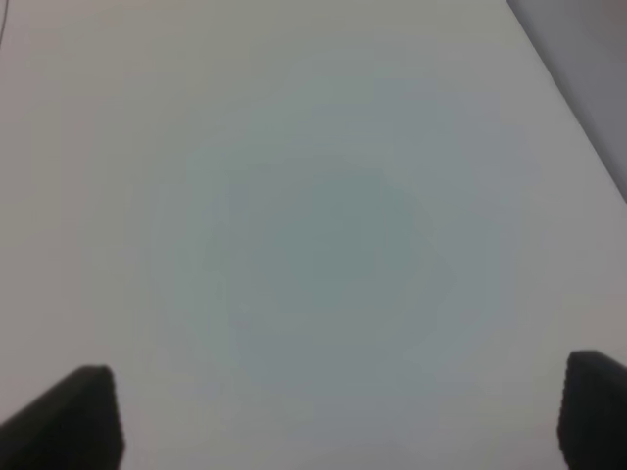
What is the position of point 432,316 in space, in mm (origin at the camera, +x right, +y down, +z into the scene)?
(77, 53, 393)

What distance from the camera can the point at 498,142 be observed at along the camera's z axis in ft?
1.570

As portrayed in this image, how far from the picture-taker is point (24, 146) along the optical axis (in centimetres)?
48.8

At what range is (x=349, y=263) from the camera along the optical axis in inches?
16.45

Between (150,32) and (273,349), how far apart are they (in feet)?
1.138

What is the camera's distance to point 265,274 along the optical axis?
41.5 cm

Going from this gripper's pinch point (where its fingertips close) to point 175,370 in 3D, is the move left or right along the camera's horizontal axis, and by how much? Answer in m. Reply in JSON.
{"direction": "left", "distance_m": 0.091}

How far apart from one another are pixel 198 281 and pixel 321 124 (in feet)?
0.561

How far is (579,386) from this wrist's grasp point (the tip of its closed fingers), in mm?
47

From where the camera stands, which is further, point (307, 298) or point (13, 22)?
point (13, 22)

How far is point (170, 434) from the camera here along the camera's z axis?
1.167ft

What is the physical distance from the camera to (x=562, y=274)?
0.408m

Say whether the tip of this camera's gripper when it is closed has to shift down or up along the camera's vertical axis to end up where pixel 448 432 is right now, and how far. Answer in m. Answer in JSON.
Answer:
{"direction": "down", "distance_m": 0.085}

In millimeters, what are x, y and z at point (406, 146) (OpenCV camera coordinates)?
(72, -72, 479)

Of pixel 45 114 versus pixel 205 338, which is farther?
pixel 45 114

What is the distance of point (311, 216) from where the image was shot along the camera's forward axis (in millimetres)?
442

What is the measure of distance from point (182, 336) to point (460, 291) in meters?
0.187

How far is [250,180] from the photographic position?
1.519ft

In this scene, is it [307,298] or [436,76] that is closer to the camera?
[307,298]

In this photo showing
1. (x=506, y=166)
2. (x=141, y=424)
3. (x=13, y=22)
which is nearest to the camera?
(x=141, y=424)

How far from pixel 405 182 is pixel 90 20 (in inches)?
13.84

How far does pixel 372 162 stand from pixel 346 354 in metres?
0.163

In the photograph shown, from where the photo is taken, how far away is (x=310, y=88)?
0.520m

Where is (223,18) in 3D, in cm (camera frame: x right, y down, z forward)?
(-8.8, -21.0, 57.9)

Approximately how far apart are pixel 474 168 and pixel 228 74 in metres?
0.231

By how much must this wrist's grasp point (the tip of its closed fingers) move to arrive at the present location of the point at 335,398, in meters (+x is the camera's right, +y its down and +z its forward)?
(0.010, 0.069, 0.245)

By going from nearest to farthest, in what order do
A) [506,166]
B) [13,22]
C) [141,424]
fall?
1. [141,424]
2. [506,166]
3. [13,22]
